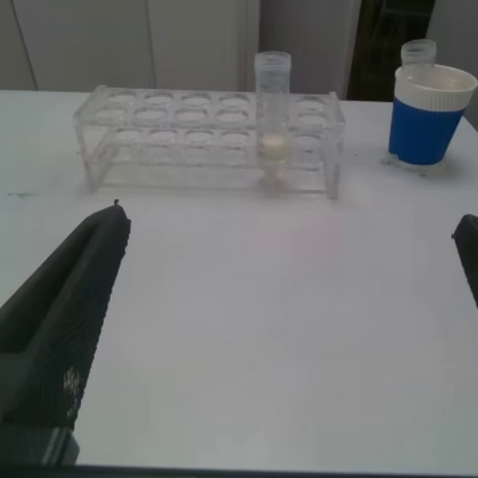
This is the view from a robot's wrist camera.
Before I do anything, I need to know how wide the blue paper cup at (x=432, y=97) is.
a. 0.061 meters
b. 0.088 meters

a

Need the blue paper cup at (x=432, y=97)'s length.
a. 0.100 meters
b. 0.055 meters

a

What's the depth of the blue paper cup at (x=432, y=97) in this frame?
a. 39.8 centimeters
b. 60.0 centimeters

a

